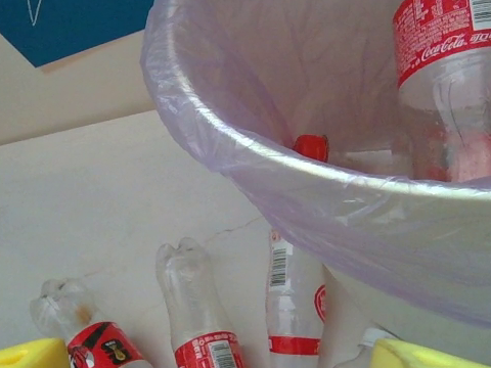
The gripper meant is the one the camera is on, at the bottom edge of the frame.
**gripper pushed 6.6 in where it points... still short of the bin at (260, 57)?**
Yep.

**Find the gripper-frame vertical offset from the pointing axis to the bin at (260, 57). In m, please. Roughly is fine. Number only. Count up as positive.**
0.05

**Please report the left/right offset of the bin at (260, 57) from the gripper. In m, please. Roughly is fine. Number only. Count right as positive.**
0.03

